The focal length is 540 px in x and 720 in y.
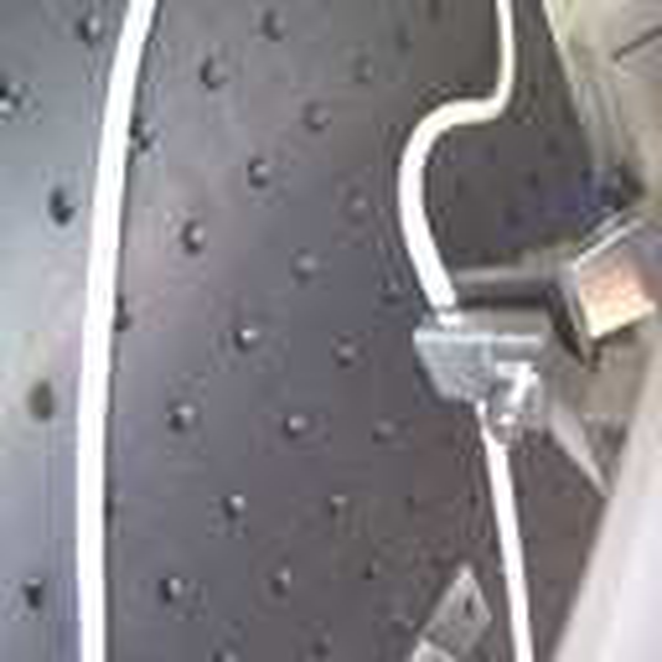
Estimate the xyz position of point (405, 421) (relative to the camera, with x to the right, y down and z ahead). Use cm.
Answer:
(2.6, 2.3, 17.8)

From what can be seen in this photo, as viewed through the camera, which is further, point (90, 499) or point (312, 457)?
point (312, 457)

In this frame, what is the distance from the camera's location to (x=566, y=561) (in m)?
0.245

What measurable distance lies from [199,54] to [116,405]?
0.235 feet

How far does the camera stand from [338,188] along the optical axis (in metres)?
0.162

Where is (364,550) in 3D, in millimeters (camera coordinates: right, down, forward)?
(12, 53, 167)

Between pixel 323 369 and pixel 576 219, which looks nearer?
pixel 323 369

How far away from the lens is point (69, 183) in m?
0.116

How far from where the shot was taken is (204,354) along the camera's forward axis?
13.6 cm

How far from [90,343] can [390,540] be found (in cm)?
10.7

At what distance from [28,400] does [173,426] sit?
1.42 inches

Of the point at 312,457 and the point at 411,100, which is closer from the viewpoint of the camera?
the point at 312,457

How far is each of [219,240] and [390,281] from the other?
61 millimetres

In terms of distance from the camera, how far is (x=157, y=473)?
0.419 feet

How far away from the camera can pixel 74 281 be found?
11.7 cm

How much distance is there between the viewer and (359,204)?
16.9cm

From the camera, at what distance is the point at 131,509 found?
0.124 meters

